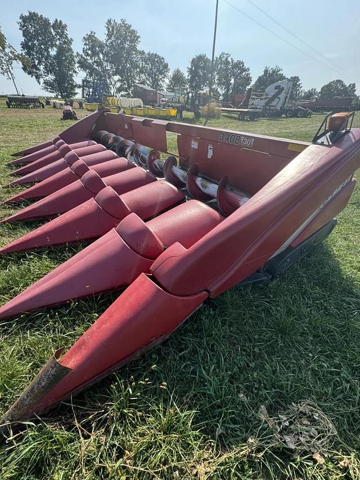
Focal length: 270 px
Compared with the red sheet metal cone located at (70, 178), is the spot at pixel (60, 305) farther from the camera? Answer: no
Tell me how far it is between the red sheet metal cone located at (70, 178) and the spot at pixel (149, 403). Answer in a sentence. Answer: I get 2.9 m.
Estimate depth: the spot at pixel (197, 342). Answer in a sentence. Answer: It's roughly 2.2 m from the lens.
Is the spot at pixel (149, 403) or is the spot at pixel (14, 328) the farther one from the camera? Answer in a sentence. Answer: It's the spot at pixel (14, 328).
